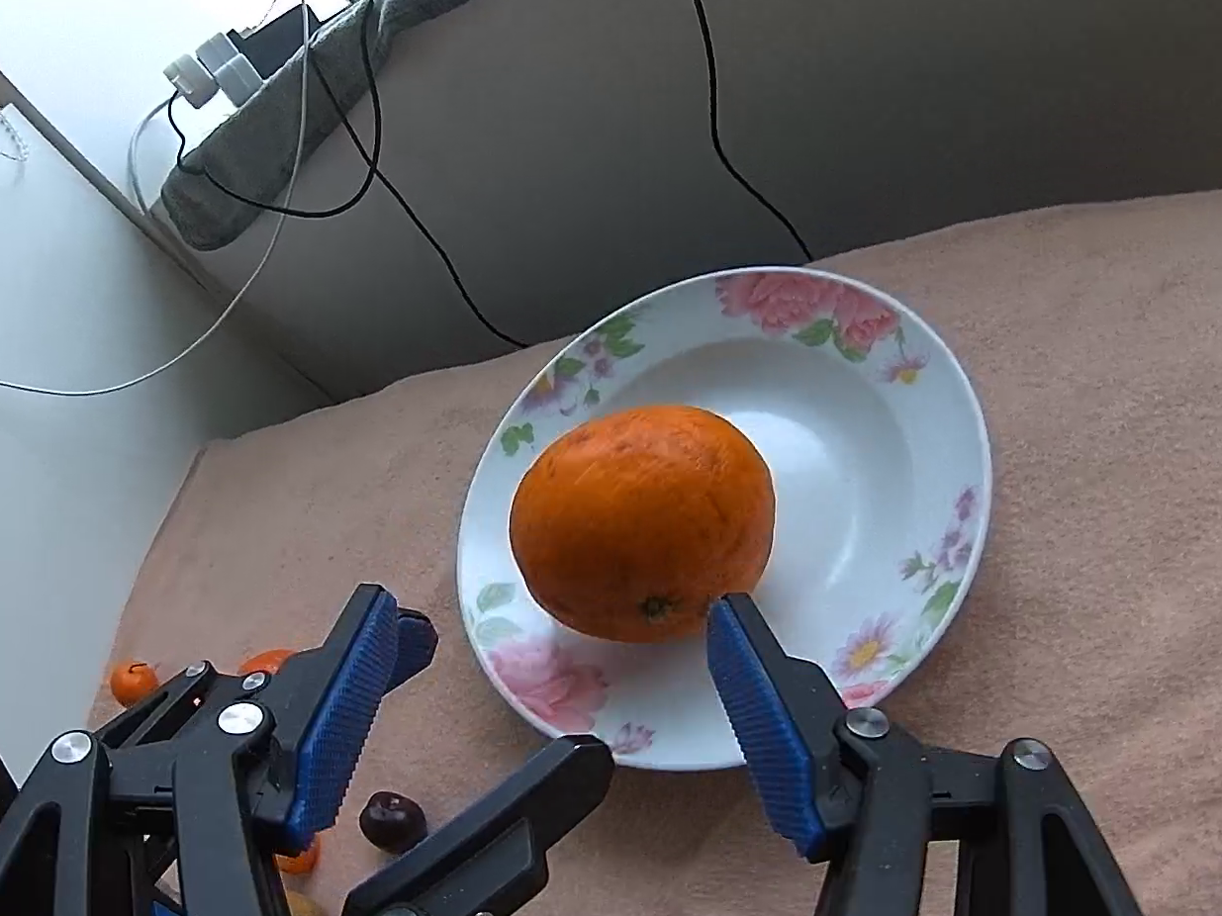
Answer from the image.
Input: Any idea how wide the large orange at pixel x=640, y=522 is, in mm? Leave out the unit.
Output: 73
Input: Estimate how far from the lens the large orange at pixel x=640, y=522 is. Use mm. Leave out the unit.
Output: 145
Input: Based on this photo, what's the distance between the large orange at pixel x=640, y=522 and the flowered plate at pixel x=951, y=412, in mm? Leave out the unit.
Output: 98
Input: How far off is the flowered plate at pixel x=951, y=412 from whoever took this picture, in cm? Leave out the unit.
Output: 14.7
